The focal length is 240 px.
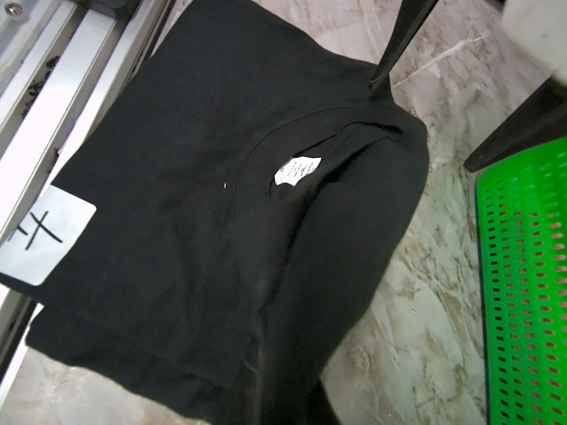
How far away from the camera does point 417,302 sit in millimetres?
213

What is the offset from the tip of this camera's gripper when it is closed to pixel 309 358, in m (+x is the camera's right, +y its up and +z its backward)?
(0.018, -0.039, -0.062)

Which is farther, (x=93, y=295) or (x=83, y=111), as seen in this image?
(x=83, y=111)

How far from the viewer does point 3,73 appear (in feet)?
0.539

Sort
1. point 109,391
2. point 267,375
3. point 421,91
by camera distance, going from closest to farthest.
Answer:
point 267,375 → point 109,391 → point 421,91

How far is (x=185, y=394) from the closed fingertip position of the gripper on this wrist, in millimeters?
93

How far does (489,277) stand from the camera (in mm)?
220

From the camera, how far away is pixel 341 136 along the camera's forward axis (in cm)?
21.4

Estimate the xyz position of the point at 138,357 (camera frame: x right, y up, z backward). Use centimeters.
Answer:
(-8.9, -8.2, -14.4)

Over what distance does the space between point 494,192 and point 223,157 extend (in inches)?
10.04

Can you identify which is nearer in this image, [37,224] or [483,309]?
[37,224]

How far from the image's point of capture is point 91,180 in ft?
0.530

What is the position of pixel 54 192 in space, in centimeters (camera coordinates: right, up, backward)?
(-15.4, 1.3, -15.6)

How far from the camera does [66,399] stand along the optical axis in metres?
0.138

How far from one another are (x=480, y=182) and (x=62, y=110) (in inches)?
14.87

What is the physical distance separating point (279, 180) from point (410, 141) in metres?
0.140

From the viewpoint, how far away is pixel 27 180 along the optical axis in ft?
0.510

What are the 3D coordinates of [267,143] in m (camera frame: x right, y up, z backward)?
(-0.014, 0.054, -0.198)

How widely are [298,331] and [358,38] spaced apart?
283mm

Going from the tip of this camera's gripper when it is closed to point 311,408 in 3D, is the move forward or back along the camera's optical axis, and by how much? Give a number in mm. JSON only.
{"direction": "back", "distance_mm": 33}

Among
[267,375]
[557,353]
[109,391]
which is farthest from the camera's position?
[557,353]

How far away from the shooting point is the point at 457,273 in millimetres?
231

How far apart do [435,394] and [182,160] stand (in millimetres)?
268

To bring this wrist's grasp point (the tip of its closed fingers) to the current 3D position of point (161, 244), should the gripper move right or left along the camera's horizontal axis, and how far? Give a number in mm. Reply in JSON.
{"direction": "left", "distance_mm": 82}

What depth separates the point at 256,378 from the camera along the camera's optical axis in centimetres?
7.3

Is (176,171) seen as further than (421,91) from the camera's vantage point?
No

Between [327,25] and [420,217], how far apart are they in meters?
0.212
